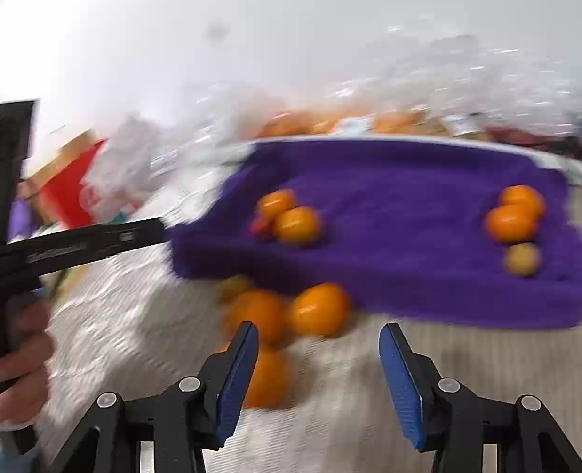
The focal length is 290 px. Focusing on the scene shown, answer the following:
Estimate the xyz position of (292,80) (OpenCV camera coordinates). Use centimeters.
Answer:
(-0.3, -29.1, 48.7)

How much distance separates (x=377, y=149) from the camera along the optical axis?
1.077ft

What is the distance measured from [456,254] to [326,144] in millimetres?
218

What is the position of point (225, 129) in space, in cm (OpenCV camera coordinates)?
(-9.6, -15.5, 39.3)

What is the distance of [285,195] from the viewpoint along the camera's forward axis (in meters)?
0.278

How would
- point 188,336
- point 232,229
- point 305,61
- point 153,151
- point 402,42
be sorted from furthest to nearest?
point 153,151, point 305,61, point 402,42, point 232,229, point 188,336

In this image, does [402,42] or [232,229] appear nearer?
[232,229]

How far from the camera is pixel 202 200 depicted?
39.0cm

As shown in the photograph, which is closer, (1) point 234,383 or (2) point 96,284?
(1) point 234,383

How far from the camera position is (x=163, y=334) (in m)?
0.218

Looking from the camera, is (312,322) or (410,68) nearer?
(312,322)

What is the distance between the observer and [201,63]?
1.689 ft

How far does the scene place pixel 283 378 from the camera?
0.482ft

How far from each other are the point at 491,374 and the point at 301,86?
520mm

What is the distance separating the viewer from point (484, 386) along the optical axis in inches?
4.92

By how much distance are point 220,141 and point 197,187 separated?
0.273 ft

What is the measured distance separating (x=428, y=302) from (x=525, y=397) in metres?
0.115

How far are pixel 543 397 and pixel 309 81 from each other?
0.545 meters

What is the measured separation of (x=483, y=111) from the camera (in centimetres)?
30.8

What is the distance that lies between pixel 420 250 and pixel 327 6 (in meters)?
0.438

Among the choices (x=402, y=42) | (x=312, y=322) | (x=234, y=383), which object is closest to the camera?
(x=234, y=383)

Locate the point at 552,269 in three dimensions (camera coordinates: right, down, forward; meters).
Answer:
(0.198, 0.022, 0.153)

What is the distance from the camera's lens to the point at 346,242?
24.5 centimetres
